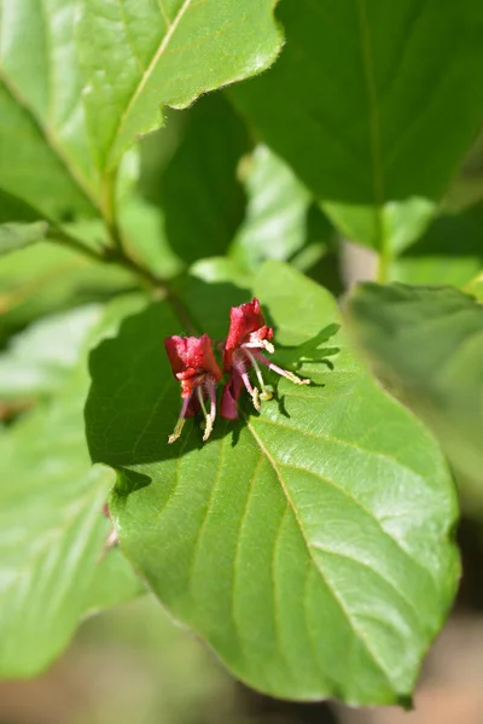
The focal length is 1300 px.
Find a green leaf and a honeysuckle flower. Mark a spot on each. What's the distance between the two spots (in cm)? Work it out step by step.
Green leaf: at (281, 504), depth ≈ 15.4 cm
Honeysuckle flower: at (249, 357), depth ≈ 16.8 cm
Gap across the image ≈ 1.8 cm
Depth gap = 16.8 - 15.4 = 1.4 cm
Distance = sqrt(gap across the image^2 + depth gap^2) = sqrt(1.8^2 + 1.4^2) = 2.3 cm
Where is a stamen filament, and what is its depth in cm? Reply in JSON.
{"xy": [284, 372], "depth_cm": 16.5}
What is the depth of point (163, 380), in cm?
17.1
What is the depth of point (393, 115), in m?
0.198
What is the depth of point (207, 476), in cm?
15.6
